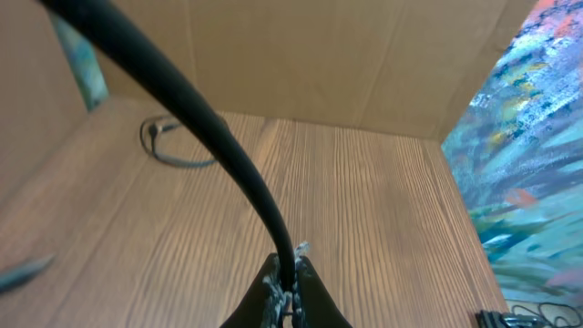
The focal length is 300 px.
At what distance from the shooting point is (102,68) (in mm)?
652

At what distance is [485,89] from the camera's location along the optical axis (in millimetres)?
626

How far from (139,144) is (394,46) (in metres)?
0.538

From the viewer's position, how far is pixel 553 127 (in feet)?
2.236

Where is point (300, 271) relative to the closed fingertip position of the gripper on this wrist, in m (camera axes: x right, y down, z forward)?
(0.003, -0.005, -0.016)

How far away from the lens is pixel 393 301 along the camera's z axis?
43.5cm

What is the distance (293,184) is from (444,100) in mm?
377

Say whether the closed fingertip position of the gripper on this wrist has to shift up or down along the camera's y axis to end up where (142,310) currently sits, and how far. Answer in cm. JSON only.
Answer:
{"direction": "down", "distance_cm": 15.9}

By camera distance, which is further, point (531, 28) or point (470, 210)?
point (470, 210)

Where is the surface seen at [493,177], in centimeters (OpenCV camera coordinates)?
(55.7, 3.5, 81.6)

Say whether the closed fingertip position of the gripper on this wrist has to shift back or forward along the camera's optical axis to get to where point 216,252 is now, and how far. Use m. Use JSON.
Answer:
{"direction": "forward", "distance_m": 0.360}

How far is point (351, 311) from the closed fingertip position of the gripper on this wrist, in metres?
0.376

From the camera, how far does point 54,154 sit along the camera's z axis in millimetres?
554

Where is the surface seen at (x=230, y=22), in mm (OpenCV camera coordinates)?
(-118, -267, 553)

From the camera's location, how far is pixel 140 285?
0.409 meters

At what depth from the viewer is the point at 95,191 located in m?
0.506

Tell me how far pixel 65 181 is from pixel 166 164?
168 millimetres

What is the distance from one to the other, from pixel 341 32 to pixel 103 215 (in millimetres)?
522

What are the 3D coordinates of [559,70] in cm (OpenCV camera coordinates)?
(53.3, -18.7, 58.6)

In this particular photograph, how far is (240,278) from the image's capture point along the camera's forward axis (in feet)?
1.419

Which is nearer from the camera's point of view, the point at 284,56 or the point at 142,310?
the point at 142,310

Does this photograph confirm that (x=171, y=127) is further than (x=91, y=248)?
Yes

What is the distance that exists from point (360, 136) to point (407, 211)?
21.6cm

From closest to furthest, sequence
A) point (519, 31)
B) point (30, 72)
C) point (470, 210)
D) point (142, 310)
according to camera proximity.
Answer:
point (142, 310), point (30, 72), point (519, 31), point (470, 210)

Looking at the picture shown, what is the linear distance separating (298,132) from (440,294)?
16.35 inches

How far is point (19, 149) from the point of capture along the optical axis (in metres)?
0.488

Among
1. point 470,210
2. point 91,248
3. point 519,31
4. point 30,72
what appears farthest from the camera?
point 470,210
